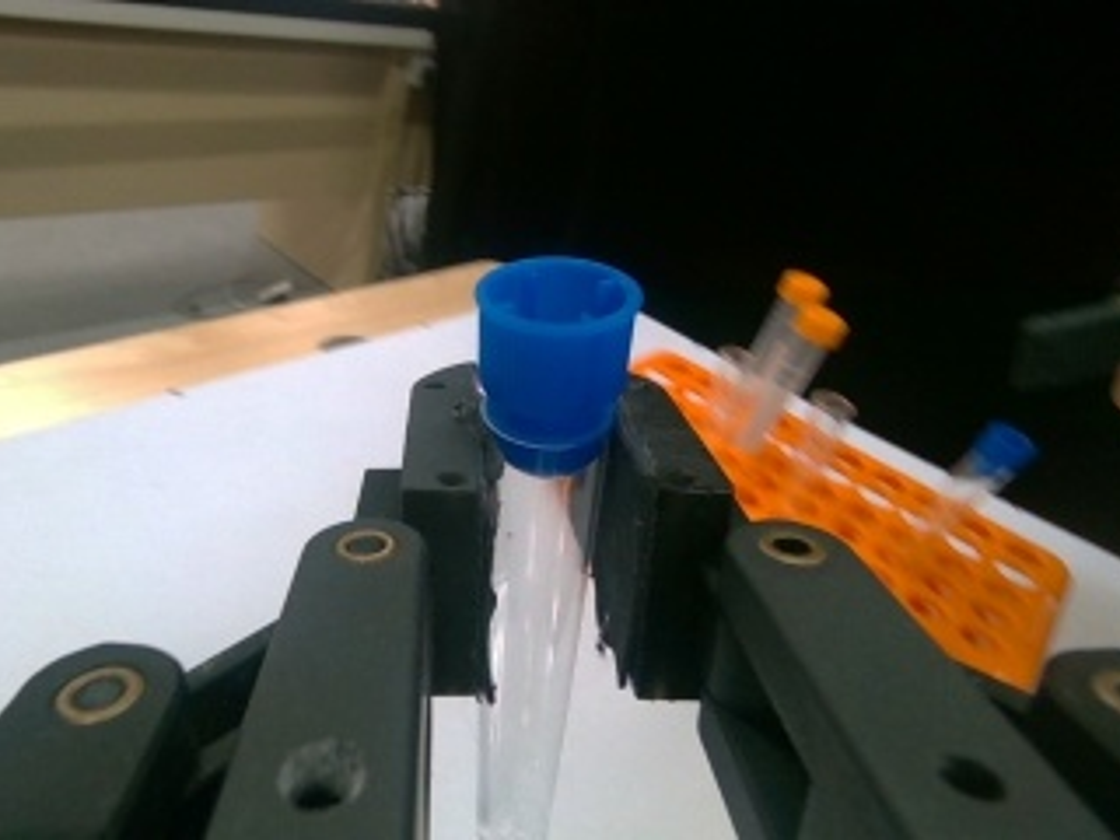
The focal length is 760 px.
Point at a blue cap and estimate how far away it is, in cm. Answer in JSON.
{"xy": [554, 362], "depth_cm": 7.9}
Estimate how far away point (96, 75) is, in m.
1.38
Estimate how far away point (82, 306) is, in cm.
177.2
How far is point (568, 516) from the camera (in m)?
0.09
